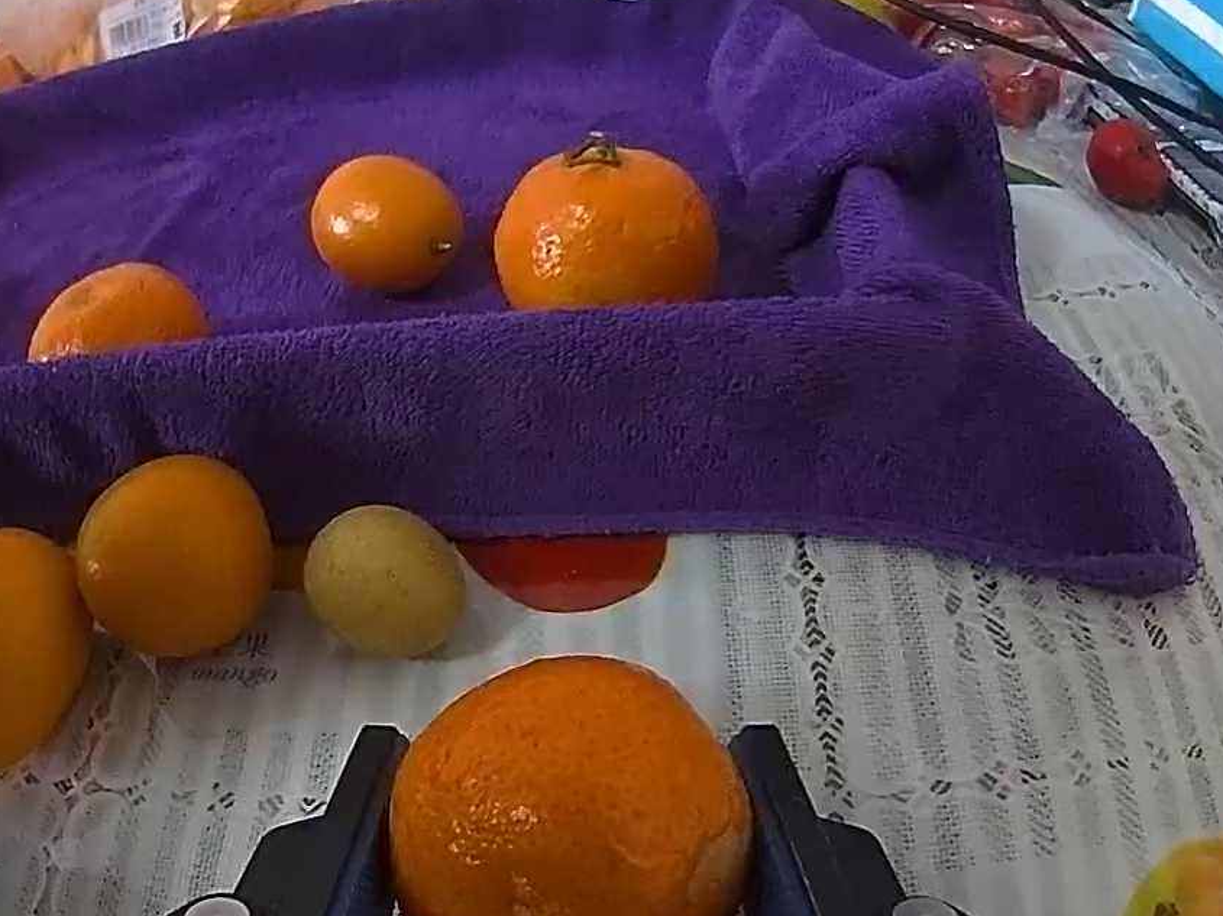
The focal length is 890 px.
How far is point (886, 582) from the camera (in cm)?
14.4
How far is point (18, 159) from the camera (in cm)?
29.1
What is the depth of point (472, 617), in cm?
14.8
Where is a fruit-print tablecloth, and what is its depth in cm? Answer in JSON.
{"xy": [1052, 772], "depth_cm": 11.8}
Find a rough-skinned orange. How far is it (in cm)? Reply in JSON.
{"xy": [570, 827], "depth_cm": 8.5}
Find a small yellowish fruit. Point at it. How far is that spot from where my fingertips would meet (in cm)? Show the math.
Where the fingertips would meet: pixel (571, 769), depth ≈ 12.9 cm
Small yellowish fruit: pixel (390, 581), depth ≈ 13.4 cm
Forward = object depth − fingertip depth = 13.4 − 12.9 = 0.5 cm
Right of the fingertips ≈ -2.7 cm
Down from the fingertips ≈ -2.8 cm
Straight-line distance = √(forward² + right² + down²) = √(0.5² + (-2.7)² + (-2.8)²) = 3.9 cm
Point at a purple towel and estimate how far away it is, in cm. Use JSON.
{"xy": [401, 117], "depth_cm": 27.2}
